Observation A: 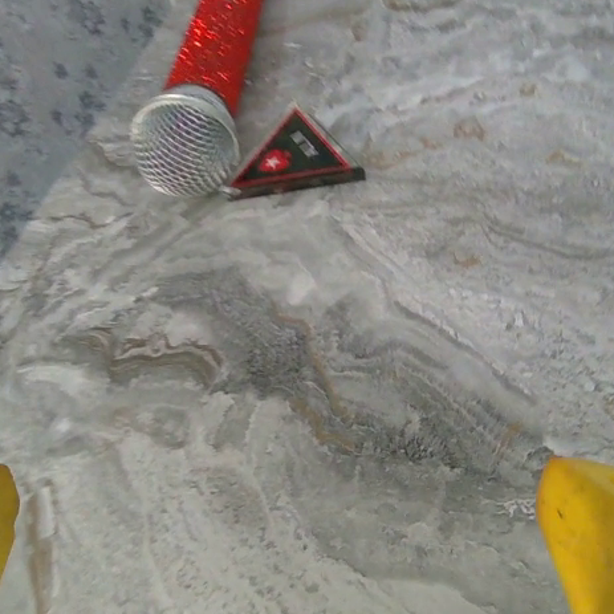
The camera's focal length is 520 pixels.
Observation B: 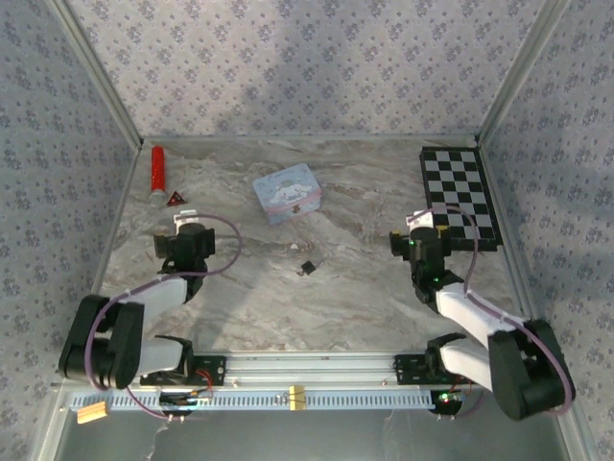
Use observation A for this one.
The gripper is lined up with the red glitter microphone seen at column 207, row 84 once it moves 3.3 centimeters left and 5.6 centimeters up.
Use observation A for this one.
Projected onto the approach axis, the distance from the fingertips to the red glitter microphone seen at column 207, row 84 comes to 20.5 centimeters.
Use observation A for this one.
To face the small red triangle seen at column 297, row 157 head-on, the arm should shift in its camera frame up.
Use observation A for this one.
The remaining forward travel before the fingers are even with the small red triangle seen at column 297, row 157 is 18.7 centimeters.
